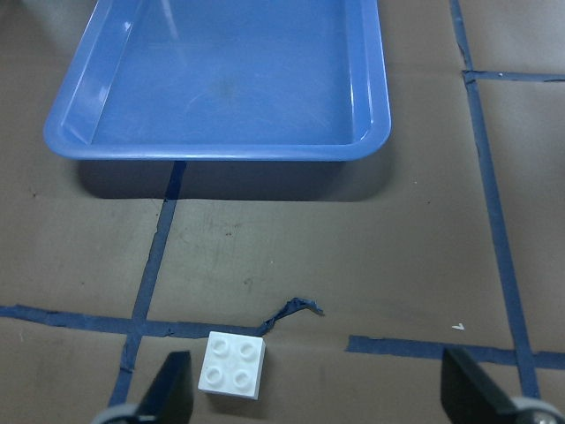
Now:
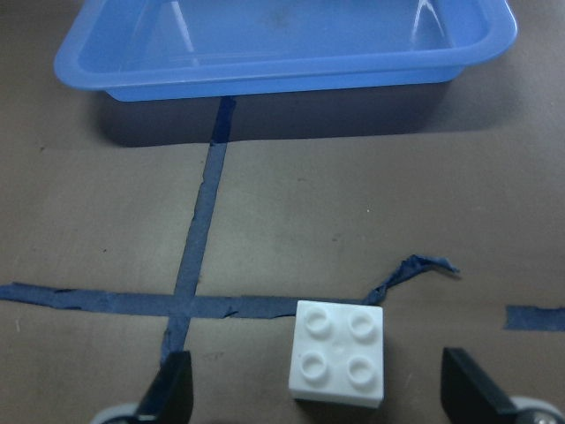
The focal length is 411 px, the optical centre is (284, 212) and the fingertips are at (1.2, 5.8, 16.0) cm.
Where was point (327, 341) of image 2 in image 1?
[225, 359]
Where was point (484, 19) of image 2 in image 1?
[370, 119]
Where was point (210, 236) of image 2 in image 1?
[159, 276]
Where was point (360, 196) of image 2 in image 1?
[268, 250]
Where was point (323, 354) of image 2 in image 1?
[221, 367]
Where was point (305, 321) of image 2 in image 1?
[212, 346]
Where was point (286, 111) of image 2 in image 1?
[224, 176]
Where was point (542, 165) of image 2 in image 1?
[397, 233]
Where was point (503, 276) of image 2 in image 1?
[352, 314]
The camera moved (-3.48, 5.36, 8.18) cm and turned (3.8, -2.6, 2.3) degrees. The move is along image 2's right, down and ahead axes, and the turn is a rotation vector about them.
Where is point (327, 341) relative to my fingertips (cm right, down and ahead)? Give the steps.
Match in image 1: (225, 359)
Lens distortion: small
Corrected for the turn = (225, 359) rotated by (-3.8, 2.6, -2.3) degrees = (249, 392)
Disparity in x = 249 − 327 = -78 px
Pixels from centre = 249 − 284 = -35 px
Depth = (focal length × move right − pixels from centre × move ahead) / disparity = (411 × (-3.48) − (-35) × 8.18) / (-78) = (-1430.28 − (-286.3)) / (-78) = -1143.98 / (-78) = 14.7 cm
Right of the camera = (x − centre x) × depth / focal length = (327 − 284) × 14.7 / 411 = 1.5 cm
Down from the camera = (y − centre y) × depth / focal length = (341 − 212) × 14.7 / 411 = 4.6 cm
From the fingertips = (right, down, depth) − fingertips = (1.5, 4.6, 14.7) − (1.2, 5.8, 16.0) = (0.3, -1.2, -1.3) cm
Would closing now pinch that exact spot? maybe
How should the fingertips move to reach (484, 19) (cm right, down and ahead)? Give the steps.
Match in image 1: (370, 119)
Lens distortion: small
Corrected for the turn = (370, 119) rotated by (-3.8, 2.6, -2.3) degrees = (385, 143)
Disparity in y = 143 − 19 = 124 px
Pixels from centre = 143 − 212 = -69 px
Depth = (focal length × move down − pixels from centre × move ahead) / disparity = (411 × 5.36 − (-69) × 8.18) / 124 = (2202.96 − (-564.42)) / 124 = 2767.38 / 124 = 22.3 cm
Right of the camera = (x − centre x) × depth / focal length = (484 − 284) × 22.3 / 411 = 10.9 cm
Down from the camera = (y − centre y) × depth / focal length = (19 − 212) × 22.3 / 411 = -10.5 cm
From the fingertips = (right, down, depth) − fingertips = (10.9, -10.5, 22.3) − (1.2, 5.8, 16.0) = (9.7, -16.3, 6.3) cm
Would closing now pinch that exact spot? no
